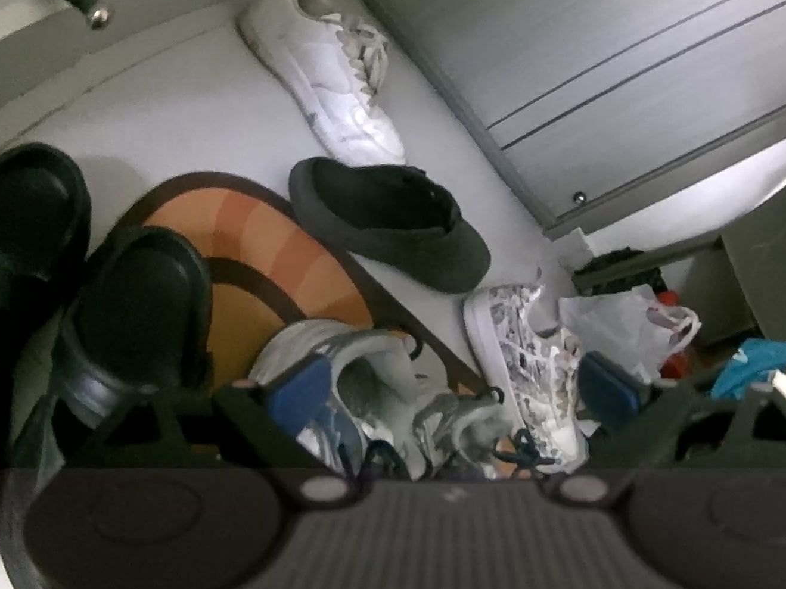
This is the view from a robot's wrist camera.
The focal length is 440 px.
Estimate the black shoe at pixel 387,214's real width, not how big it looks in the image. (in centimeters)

10.7 cm

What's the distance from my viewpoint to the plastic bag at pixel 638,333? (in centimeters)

75.0 cm

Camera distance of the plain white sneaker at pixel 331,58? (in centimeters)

42.5 cm

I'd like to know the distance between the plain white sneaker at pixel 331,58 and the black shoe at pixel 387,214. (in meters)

0.181 m

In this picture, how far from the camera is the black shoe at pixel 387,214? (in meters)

0.463 m

